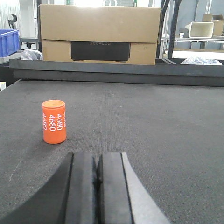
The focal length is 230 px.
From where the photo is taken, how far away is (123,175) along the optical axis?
0.305 ft

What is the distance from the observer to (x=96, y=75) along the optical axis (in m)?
0.916

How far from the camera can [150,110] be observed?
2.179ft

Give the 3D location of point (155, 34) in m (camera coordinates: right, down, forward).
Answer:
(0.174, -0.306, 0.923)

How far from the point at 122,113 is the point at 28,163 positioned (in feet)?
1.011

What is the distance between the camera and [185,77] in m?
0.935

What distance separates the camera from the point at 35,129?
505 mm

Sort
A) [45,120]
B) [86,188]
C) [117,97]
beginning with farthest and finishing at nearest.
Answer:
[117,97], [45,120], [86,188]

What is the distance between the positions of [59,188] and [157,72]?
88.0 cm

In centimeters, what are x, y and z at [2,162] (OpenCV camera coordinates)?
(-18.6, 8.6, 38.7)

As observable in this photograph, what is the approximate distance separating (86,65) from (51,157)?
1.818ft

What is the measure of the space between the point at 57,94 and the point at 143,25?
0.429 metres

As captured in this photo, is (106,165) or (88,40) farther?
(88,40)

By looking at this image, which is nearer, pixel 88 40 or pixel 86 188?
pixel 86 188

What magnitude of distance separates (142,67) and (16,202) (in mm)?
716

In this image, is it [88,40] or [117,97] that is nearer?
[117,97]

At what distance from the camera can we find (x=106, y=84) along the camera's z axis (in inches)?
35.48

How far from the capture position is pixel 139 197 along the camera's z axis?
0.082 meters

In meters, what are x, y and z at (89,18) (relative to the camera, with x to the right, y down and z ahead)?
(-0.085, -0.353, 0.859)

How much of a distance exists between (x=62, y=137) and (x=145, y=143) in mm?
171

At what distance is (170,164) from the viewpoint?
42.0 centimetres

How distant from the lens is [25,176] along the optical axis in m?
0.356

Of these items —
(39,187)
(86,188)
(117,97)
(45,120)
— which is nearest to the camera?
(86,188)
